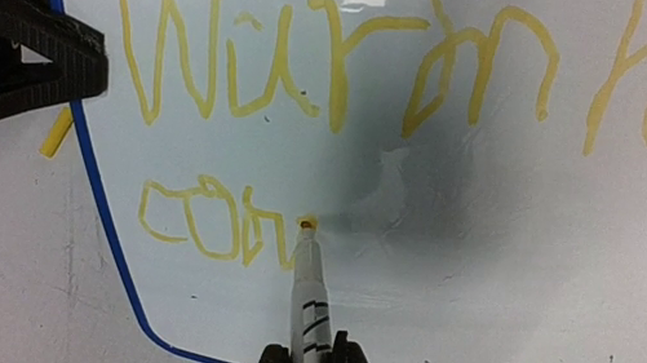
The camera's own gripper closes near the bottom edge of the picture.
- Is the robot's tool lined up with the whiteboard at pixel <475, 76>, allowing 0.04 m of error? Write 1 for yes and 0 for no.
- 0
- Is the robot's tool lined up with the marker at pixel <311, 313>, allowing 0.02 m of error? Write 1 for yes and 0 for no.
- 1
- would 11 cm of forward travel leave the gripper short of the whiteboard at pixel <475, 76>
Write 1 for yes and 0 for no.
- 0
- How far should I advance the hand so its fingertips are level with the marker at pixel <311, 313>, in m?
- 0.008 m
